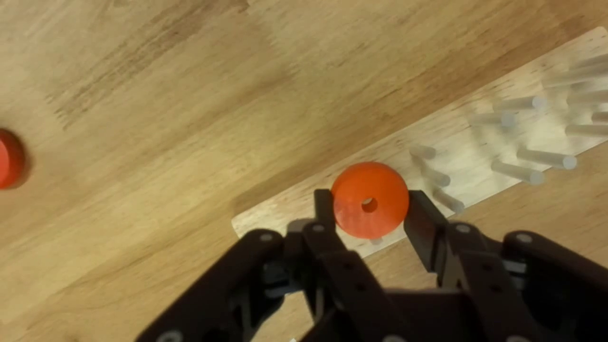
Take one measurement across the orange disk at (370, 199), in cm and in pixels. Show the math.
True size: about 3.7 cm
Edge pixels: (365, 162), (376, 239)
Size in the image = sqrt((376 - 365)^2 + (239 - 162)^2) = 78 px
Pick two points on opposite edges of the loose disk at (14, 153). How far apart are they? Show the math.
True size: about 3.3 cm
Edge pixels: (14, 134), (14, 187)
Size in the image = 187 - 134 = 53 px
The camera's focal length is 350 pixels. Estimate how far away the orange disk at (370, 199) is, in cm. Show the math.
Depth = focal length * true size / size in the image = 350 * 3.7 / 78 = 16.6 cm
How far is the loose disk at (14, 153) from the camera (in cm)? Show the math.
Depth = focal length * true size / size in the image = 350 * 3.3 / 53 = 21.8 cm
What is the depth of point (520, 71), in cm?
17.5
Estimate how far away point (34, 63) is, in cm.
20.2
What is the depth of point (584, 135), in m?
0.175
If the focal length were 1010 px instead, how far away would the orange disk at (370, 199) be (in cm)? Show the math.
Depth = focal length * true size / size in the image = 1010 * 3.7 / 78 = 47.9 cm
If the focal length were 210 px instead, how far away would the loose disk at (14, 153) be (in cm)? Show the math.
Depth = focal length * true size / size in the image = 210 * 3.3 / 53 = 13.1 cm
